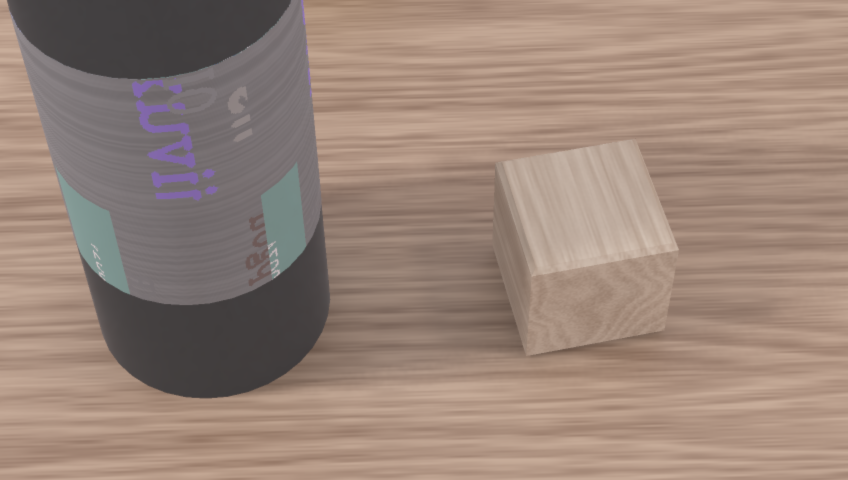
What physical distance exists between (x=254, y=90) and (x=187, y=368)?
0.304 ft

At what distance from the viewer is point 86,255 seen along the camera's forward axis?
1.265ft

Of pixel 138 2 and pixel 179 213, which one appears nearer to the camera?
pixel 138 2

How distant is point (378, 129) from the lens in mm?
468

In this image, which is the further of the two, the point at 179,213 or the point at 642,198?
the point at 642,198

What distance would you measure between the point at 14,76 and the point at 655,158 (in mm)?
186

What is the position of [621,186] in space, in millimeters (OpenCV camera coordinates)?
(48, -13, 406)

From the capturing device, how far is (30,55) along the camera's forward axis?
0.333 meters

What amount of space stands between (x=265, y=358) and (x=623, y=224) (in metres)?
0.093

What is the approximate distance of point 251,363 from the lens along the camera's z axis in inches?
15.96

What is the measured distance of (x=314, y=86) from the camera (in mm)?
478

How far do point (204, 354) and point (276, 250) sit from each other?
3.6 cm

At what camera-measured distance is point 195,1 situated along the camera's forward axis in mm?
310

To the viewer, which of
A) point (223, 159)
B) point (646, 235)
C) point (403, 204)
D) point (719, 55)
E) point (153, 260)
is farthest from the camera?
point (719, 55)

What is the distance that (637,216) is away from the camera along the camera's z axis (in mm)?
401

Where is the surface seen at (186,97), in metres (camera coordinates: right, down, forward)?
(-0.047, -0.028, 0.328)

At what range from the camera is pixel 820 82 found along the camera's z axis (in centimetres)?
47.7
